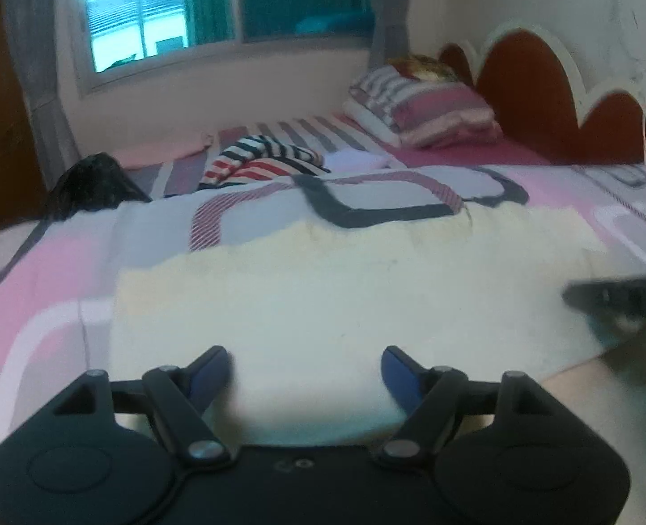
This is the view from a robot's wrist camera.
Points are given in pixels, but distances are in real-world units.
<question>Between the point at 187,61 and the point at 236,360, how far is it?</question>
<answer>The estimated distance from the point at 187,61 to the point at 236,360 is 1757mm.</answer>
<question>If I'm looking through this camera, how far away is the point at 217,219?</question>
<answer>The z-distance from the camera to the point at 217,219 is 287mm.</answer>
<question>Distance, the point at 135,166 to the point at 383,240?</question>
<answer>The Euclidean distance from the point at 135,166 to the point at 383,240 measures 1390mm.</answer>
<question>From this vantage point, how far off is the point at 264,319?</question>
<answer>In camera coordinates, the point at 264,319 has a depth of 184mm.</answer>
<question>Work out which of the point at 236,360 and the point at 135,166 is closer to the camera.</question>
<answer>When the point at 236,360 and the point at 135,166 are compared by distance to the camera, the closer is the point at 236,360.</answer>
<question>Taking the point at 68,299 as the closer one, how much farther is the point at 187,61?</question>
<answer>The distance from the camera to the point at 187,61 exceeds that to the point at 68,299 by 1186mm.</answer>
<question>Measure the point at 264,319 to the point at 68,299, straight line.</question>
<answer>Measured point to point, the point at 264,319 and the point at 68,299 are 159mm apart.</answer>
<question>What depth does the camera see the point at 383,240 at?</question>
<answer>The estimated depth of the point at 383,240 from the camera is 248mm.</answer>
